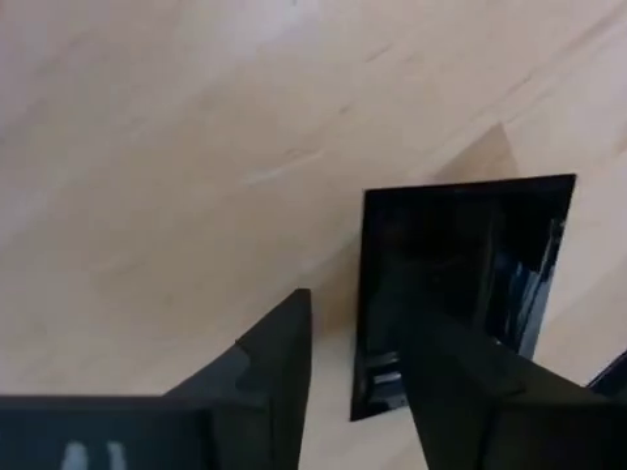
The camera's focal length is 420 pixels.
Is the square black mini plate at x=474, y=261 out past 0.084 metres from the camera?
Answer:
Yep.
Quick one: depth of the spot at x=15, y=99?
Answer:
0.074 metres.
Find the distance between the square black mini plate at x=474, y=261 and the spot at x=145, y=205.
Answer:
0.091 metres.
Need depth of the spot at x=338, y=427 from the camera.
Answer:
0.134 metres.
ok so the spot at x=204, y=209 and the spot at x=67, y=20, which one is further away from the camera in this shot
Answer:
The spot at x=204, y=209.
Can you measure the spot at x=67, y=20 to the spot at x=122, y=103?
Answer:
0.015 metres.
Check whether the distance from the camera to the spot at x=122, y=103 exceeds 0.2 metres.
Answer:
Nope.
